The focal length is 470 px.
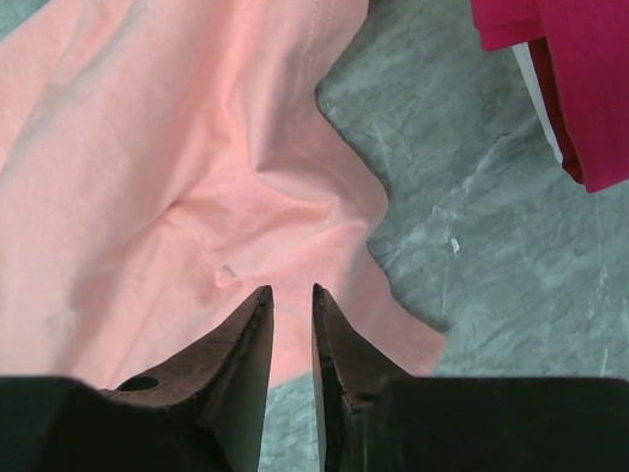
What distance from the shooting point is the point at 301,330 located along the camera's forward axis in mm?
260

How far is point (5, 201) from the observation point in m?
0.21

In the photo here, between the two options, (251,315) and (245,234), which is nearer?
(251,315)

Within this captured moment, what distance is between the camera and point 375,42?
21.9 cm

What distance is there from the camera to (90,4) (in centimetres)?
22.5

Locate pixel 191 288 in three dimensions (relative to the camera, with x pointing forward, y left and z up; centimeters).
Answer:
(26.0, 6.8, -2.9)

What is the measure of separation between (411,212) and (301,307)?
76mm

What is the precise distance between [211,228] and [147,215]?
0.108ft

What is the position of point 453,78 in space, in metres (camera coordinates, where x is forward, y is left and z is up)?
(0.220, -0.065, 0.073)

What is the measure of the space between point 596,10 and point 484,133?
3.14 inches

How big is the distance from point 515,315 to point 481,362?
0.105ft

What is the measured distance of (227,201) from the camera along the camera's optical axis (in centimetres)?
24.5

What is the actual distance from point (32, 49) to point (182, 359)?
0.22 metres

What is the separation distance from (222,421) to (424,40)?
0.20 metres

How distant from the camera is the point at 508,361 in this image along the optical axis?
25.5 cm

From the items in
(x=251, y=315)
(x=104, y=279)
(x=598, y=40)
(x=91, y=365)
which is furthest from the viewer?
(x=91, y=365)

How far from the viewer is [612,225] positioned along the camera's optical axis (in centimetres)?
23.1

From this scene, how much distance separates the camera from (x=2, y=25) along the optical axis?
0.23 metres

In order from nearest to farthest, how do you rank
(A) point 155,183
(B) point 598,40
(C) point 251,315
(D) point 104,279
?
(C) point 251,315 → (B) point 598,40 → (A) point 155,183 → (D) point 104,279

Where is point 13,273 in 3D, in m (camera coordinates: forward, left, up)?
(0.231, 0.151, -0.019)

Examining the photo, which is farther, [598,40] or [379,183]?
[379,183]

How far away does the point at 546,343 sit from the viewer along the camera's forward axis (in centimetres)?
25.0

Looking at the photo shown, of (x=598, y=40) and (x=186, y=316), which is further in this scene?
(x=186, y=316)
